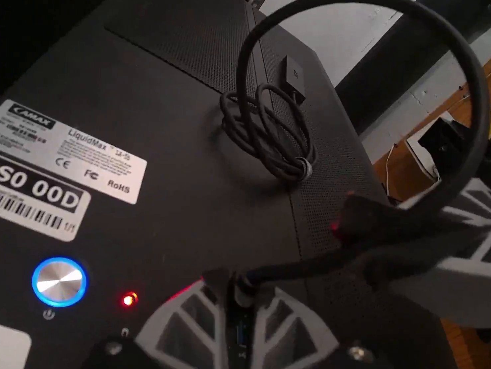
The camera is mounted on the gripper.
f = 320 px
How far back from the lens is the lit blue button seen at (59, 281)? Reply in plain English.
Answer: Close to 0.102 metres.
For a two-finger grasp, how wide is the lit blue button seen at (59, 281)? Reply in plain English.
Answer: Best guess: 0.018 metres.
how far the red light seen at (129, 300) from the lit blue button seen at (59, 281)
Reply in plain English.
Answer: I get 0.025 metres.
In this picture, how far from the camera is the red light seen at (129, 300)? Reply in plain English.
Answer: Somewhere near 0.113 metres.
